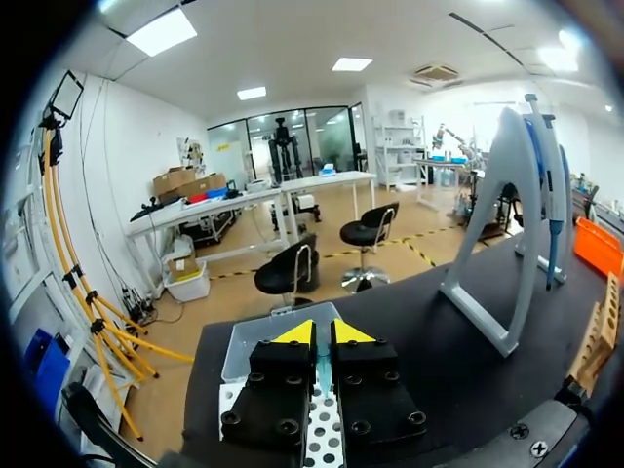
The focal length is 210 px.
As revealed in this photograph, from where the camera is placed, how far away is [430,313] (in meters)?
0.259

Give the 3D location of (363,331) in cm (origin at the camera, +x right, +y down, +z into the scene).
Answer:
(5.3, 11.5, 25.2)

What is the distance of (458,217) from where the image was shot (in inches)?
98.14

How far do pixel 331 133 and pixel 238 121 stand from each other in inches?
102.53

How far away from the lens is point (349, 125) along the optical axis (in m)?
5.188

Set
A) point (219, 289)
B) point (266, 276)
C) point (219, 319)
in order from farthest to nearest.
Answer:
1. point (219, 289)
2. point (219, 319)
3. point (266, 276)

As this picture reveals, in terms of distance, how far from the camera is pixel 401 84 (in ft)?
11.521

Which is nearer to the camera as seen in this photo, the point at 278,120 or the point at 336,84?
the point at 278,120

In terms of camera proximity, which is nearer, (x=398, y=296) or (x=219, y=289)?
(x=398, y=296)

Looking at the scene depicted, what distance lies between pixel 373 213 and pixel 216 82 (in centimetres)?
354.3

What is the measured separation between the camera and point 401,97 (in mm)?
3742

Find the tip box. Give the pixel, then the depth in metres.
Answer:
(242, 355), 0.215 metres

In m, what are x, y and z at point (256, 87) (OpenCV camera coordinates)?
(-1.332, -3.194, 3.156)

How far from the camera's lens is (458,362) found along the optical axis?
0.176 metres

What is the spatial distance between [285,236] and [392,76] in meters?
4.103

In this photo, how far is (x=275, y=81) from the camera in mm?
3082

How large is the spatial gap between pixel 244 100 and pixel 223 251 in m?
3.752

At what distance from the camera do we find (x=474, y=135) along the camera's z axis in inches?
82.37
